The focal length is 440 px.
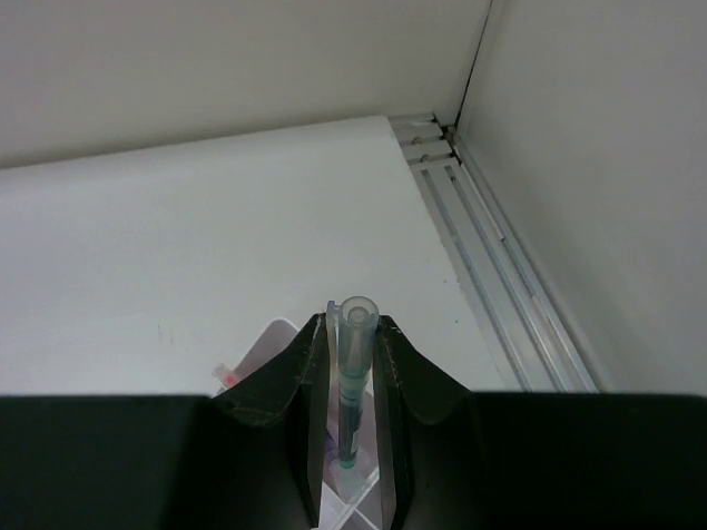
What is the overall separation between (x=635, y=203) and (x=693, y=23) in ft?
0.409

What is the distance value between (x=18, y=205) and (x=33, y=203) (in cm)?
1.4

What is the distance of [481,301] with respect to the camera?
432mm

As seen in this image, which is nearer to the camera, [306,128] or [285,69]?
[285,69]

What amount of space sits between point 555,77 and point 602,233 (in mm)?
147

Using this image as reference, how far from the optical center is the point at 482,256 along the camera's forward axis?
46.0 centimetres

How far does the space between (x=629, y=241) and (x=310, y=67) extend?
34.2 centimetres

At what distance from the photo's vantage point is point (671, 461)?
0.030 metres

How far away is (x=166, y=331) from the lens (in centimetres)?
37.5

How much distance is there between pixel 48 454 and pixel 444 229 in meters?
0.455

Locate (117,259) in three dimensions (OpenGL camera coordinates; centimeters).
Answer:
(-22.0, 0.5, -40.5)

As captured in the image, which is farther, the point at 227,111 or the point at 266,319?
the point at 227,111

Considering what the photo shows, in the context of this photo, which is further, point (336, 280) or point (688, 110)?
point (336, 280)

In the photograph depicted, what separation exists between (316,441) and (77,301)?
36.7 cm

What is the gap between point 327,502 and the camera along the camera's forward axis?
0.224 m

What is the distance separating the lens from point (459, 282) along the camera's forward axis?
1.383 feet

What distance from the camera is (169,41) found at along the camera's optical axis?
1.273 feet

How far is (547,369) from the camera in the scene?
0.406 m

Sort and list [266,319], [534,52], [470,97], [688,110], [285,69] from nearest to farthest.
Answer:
1. [688,110]
2. [266,319]
3. [534,52]
4. [285,69]
5. [470,97]

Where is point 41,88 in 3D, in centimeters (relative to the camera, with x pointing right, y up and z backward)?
(-28.4, 16.0, -39.1)

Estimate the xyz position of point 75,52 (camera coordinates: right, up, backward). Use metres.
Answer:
(-0.241, 0.184, -0.373)

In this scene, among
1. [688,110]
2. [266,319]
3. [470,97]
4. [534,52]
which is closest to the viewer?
[688,110]

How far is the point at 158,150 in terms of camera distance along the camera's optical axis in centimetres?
47.2
